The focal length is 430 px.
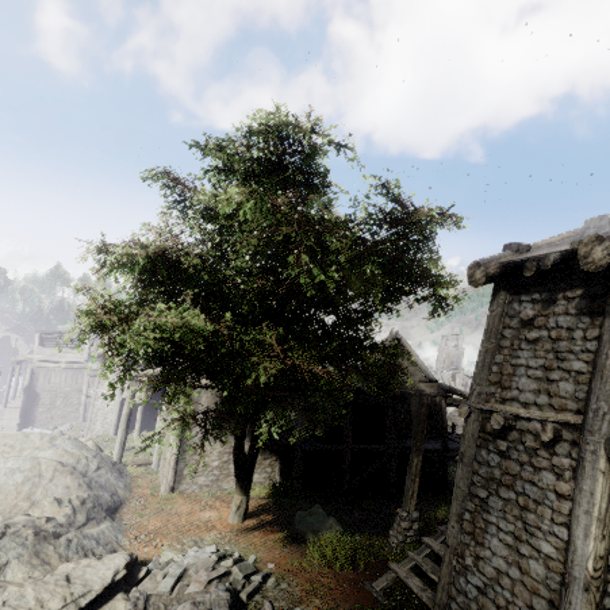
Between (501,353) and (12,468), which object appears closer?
(501,353)

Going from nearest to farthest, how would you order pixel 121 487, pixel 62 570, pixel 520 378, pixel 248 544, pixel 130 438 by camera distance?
pixel 520 378, pixel 62 570, pixel 248 544, pixel 121 487, pixel 130 438

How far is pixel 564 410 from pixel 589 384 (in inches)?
23.1

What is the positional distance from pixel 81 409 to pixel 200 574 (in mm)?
38887

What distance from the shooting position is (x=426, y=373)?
25.1 metres

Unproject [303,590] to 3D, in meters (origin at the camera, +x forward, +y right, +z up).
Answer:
(10.29, -0.02, -7.18)

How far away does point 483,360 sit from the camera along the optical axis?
867 cm

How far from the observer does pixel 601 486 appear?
5.89m

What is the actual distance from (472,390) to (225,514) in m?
11.5

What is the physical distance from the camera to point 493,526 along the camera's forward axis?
7481 millimetres

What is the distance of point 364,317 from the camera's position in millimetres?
14677

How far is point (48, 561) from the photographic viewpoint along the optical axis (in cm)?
1054

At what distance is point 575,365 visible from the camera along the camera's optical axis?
687cm

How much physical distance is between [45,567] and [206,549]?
12.7 ft

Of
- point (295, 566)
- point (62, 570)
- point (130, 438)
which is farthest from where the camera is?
point (130, 438)

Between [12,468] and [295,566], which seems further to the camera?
[12,468]

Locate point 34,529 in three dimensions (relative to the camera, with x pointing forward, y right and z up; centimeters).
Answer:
(1166, -728, -611)

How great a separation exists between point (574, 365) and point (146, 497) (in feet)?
58.2

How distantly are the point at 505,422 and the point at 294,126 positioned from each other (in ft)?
28.0

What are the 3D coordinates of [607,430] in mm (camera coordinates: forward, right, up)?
(6040, 4517, -1879)

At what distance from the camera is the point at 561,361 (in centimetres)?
713

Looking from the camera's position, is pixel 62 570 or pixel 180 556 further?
pixel 180 556

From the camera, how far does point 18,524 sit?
38.0 ft
